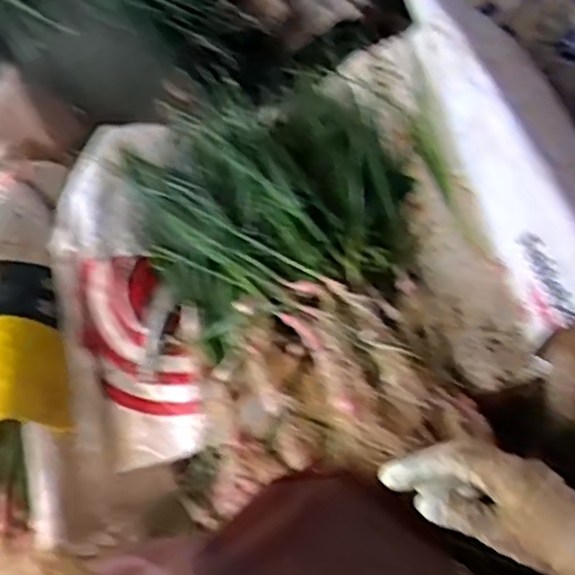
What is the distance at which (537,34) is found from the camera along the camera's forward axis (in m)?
0.973

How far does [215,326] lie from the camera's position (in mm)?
791

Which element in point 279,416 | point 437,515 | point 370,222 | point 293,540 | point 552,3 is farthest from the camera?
point 552,3

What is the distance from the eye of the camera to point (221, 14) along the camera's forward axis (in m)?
1.408

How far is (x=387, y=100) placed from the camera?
3.110ft

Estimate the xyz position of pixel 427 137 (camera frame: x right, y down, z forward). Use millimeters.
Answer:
(192, -206, 915)

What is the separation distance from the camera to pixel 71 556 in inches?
29.33

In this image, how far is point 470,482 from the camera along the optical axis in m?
0.482

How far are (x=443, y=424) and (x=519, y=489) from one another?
25.5cm

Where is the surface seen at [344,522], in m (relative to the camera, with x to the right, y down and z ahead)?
(0.049, 0.198, 0.580)

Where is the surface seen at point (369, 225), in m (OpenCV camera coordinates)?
(0.102, -0.077, 0.828)

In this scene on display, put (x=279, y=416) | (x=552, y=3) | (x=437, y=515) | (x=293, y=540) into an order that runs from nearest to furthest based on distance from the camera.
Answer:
(x=437, y=515)
(x=293, y=540)
(x=279, y=416)
(x=552, y=3)

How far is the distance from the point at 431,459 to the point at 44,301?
0.513m

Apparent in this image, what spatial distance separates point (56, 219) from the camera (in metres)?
0.936

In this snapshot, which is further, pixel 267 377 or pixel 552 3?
pixel 552 3

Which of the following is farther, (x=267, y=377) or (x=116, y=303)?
(x=116, y=303)

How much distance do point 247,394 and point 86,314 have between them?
8.94 inches

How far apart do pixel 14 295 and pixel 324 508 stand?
0.458m

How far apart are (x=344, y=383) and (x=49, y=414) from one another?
0.325 metres

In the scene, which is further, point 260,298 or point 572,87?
point 572,87

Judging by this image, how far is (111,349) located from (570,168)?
55.9 centimetres

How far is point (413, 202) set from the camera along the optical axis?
86.6 centimetres

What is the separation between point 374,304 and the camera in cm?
74.1
